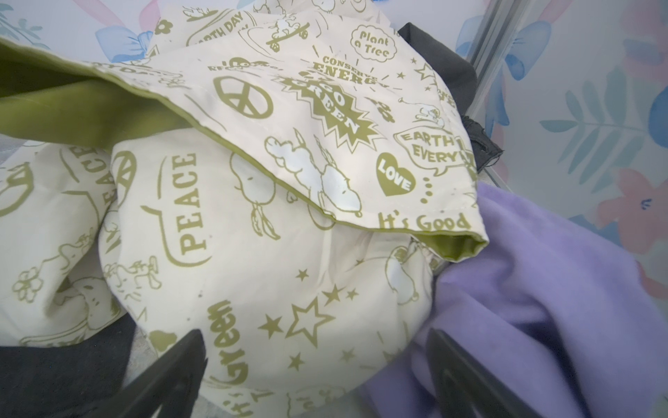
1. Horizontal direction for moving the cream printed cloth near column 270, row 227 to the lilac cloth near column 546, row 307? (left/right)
right
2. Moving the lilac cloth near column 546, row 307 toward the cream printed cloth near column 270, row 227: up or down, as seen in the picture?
up
